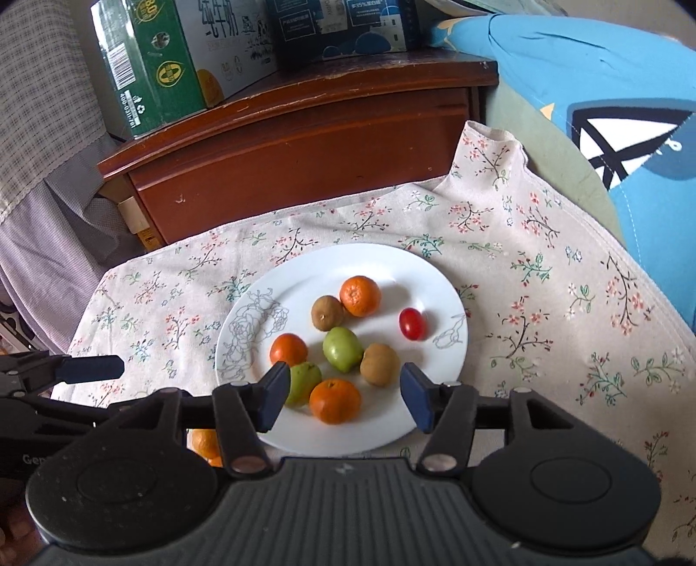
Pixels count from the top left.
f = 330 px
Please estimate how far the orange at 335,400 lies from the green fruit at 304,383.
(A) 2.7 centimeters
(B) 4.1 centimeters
(A) 2.7 centimeters

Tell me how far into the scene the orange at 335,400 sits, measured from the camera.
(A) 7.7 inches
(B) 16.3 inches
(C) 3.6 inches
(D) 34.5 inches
(A) 7.7 inches

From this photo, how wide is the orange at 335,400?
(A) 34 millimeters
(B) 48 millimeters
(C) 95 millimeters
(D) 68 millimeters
(A) 34 millimeters

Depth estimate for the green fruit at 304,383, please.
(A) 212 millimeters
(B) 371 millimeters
(A) 212 millimeters

